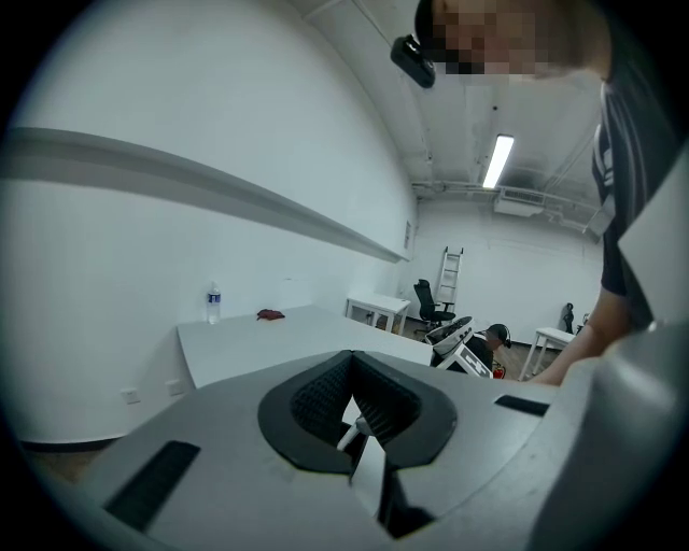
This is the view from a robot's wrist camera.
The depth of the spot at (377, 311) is 1.6 meters.
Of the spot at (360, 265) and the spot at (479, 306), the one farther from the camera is the spot at (479, 306).
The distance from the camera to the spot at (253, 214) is 0.8 meters.
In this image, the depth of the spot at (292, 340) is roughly 0.7 meters.
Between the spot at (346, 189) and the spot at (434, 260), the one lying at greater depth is the spot at (434, 260).
